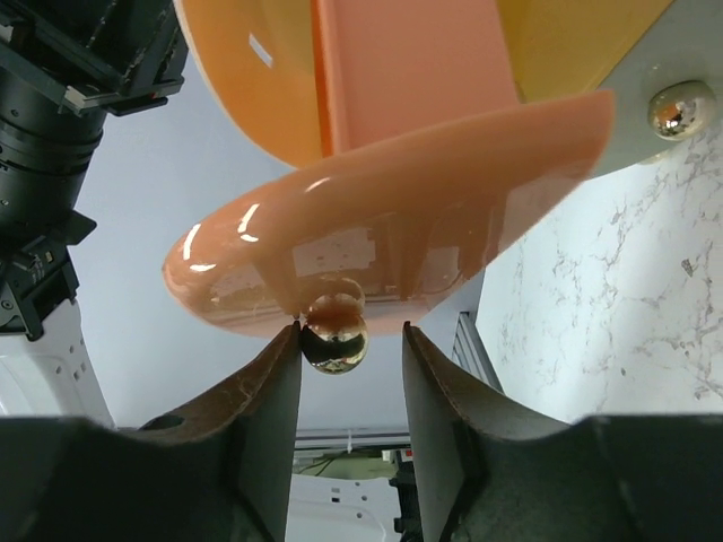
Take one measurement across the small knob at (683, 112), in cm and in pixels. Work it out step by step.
True size ~ 2.1 cm
Endpoints: (671, 87), (694, 134)
Size in pixels = sqrt((694 - 671)**2 + (134 - 87)**2) = 52 px
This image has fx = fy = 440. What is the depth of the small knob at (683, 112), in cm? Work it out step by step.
Depth = focal length * true size / size in pixels = 440 * 2.1 / 52 = 17.8 cm
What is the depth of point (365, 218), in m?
0.086
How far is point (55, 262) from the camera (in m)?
0.311
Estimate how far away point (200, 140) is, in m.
0.541
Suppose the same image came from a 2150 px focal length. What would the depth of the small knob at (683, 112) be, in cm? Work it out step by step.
Depth = focal length * true size / size in pixels = 2150 * 2.1 / 52 = 86.8 cm
